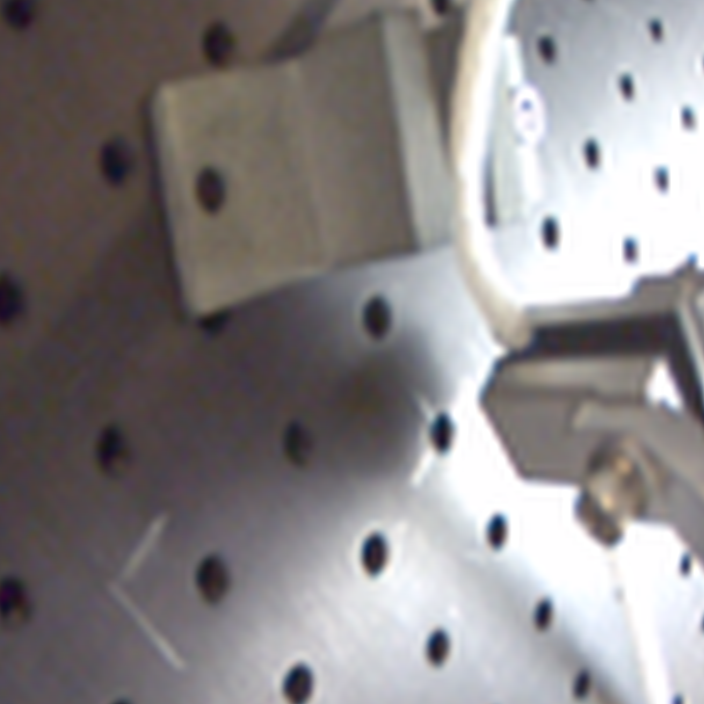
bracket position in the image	(301,156)
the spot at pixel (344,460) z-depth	14.3 centimetres
